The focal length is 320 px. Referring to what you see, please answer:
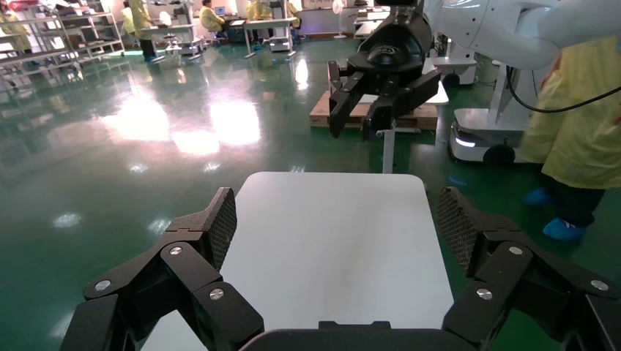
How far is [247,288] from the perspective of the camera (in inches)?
24.46
